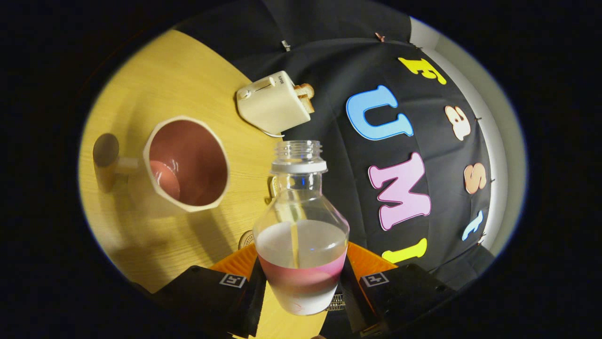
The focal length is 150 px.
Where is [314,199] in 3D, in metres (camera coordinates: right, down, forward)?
(0.005, 0.016, 0.088)

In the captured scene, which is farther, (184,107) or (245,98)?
(245,98)

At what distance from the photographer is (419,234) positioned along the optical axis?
568mm

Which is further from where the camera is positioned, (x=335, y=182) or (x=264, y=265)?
(x=335, y=182)

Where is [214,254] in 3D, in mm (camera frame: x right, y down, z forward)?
(-114, 113, 145)

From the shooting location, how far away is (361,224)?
24.84 inches

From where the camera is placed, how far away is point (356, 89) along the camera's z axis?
0.637m

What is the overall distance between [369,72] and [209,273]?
101.1 centimetres

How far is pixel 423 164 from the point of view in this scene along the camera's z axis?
1.871 ft

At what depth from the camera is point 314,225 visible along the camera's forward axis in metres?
0.081

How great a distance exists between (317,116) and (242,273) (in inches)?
28.57

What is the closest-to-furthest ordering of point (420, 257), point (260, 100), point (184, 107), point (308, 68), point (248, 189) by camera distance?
point (184, 107), point (248, 189), point (260, 100), point (420, 257), point (308, 68)

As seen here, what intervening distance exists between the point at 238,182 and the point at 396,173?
0.623 meters

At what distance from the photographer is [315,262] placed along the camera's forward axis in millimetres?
75

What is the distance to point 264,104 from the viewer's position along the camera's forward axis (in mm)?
326

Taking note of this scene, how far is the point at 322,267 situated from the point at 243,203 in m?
0.215

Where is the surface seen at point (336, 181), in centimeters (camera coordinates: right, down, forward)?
(13.4, 3.2, 65.7)

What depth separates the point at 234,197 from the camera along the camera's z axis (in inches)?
9.35

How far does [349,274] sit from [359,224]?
0.621 meters

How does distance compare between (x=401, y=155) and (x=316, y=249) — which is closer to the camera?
(x=316, y=249)

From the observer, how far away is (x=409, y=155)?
1.924ft

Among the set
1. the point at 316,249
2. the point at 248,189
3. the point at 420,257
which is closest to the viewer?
the point at 316,249

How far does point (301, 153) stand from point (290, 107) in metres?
0.327
